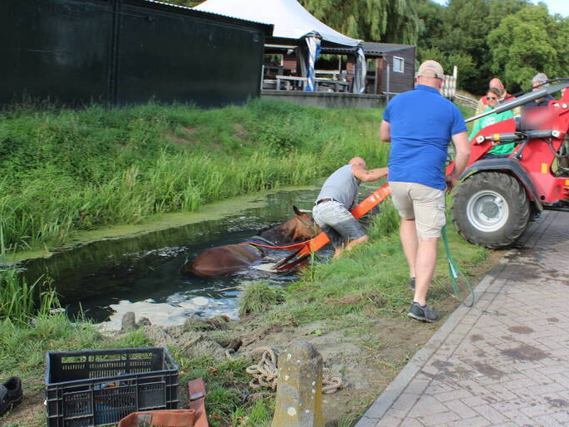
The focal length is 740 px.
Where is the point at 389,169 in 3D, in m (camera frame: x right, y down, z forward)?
(0.85, -0.36, 6.01)

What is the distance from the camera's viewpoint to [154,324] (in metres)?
6.67

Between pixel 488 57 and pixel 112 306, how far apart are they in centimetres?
6847

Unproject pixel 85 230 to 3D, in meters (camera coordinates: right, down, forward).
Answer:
(-2.82, 0.24, 10.68)

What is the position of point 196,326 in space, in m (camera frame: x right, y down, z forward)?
(-0.73, 0.94, 6.24)

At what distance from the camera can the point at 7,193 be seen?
1033 cm

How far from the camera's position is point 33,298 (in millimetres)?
7522

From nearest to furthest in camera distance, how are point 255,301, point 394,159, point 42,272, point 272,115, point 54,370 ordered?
point 54,370 < point 394,159 < point 255,301 < point 42,272 < point 272,115

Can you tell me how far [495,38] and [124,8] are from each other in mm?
57116

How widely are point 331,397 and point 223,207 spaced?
885 cm

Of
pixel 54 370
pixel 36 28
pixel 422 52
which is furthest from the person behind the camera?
pixel 422 52

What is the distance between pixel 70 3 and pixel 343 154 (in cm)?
775

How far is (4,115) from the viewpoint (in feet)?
44.0

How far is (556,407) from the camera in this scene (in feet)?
14.0

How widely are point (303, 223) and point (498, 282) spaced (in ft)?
10.3

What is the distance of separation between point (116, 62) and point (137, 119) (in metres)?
1.51

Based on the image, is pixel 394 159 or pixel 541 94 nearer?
pixel 394 159

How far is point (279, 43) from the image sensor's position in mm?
30911

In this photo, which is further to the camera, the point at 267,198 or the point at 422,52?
the point at 422,52

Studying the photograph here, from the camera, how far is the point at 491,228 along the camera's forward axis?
866cm

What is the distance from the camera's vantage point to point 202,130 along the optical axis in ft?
55.5

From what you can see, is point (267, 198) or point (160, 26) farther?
point (160, 26)

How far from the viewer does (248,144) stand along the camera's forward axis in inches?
697
